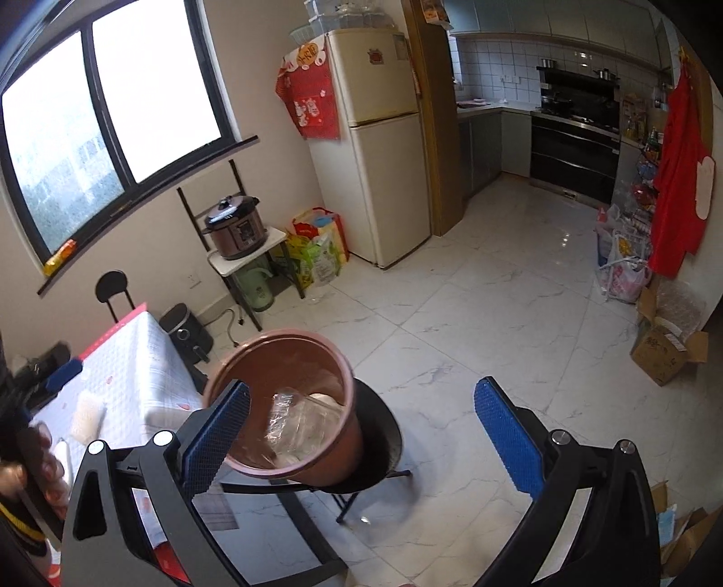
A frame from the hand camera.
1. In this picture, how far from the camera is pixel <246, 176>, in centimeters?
approximately 143.1 centimeters
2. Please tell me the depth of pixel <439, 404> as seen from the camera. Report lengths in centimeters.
approximately 101.4 centimeters
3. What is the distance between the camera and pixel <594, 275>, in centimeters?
approximately 129.4 centimeters
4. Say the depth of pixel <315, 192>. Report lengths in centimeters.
approximately 179.2 centimeters
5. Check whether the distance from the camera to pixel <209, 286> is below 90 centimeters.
no
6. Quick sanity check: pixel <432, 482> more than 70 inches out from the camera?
no
